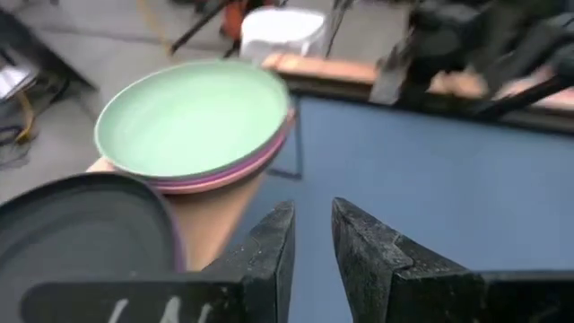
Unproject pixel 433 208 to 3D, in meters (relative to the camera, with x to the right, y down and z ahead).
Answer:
(0.212, 0.064, 0.424)

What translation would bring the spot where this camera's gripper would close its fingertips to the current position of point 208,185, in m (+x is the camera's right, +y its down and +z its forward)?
(-0.079, -0.002, 0.137)

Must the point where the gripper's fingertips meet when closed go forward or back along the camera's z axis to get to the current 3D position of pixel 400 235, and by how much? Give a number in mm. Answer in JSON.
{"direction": "back", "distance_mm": 36}

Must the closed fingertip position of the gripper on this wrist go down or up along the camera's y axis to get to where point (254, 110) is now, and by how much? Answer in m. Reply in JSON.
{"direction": "up", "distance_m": 0.077}

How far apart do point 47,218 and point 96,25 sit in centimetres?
400.4

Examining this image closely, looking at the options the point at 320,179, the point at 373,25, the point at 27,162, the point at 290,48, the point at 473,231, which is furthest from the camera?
the point at 373,25

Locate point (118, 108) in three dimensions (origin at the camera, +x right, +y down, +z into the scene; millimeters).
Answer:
(-181, -60, 307)

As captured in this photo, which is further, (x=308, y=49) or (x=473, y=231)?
(x=308, y=49)

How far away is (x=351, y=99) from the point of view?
61.8 cm

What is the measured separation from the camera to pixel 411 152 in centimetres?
50.8

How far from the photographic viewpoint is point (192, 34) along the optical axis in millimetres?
2613

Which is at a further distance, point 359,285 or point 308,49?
point 308,49

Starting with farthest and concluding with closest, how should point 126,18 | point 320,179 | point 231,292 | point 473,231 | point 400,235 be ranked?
point 126,18
point 320,179
point 473,231
point 400,235
point 231,292

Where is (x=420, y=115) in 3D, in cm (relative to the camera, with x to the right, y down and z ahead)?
(26.0, -9.8, 57.5)

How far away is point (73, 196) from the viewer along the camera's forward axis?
24.0 centimetres

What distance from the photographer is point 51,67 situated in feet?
7.253

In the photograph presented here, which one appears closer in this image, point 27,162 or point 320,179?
point 320,179

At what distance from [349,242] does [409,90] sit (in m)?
0.564

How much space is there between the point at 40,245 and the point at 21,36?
8.560 feet

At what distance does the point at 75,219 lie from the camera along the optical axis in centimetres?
23.9

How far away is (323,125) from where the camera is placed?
0.573 m

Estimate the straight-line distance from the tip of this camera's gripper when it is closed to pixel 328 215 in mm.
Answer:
329

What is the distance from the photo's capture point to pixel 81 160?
5.996ft

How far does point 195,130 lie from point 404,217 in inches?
12.15

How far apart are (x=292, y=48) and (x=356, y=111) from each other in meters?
0.945

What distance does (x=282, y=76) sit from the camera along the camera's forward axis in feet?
2.250

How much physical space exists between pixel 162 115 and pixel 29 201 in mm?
145
